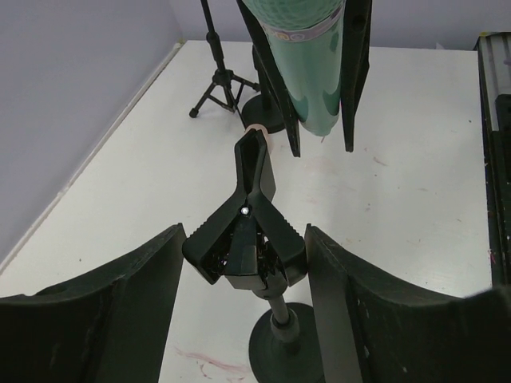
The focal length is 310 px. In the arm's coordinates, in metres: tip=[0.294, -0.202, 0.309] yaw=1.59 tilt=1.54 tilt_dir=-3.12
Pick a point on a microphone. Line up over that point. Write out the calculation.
Microphone: at (302, 28)
Spot straight below the gripper: (244, 234)
Offset right in the picture ≈ 0.037 m
Offset up in the picture ≈ 0.041 m
Picture right, in the arm's axes = (cos(yaw), sin(yaw)) = (cos(1.59), sin(1.59)) = (-0.019, 1.000)
Picture up, in the arm's axes = (-sin(yaw), cos(yaw)) = (-1.000, -0.019)
Move = offset right × picture right + offset up × picture up = 0.037 × (-0.019, 1.000) + 0.041 × (-1.000, -0.019) = (-0.042, 0.036) m
Target = tip + move = (0.294, -0.202) + (-0.042, 0.036) = (0.252, -0.166) m
Distance to move = √((-0.042)² + 0.036²) = 0.055 m
Lined up before the move (within 0.02 m)? 0.055 ≥ 0.02, so no
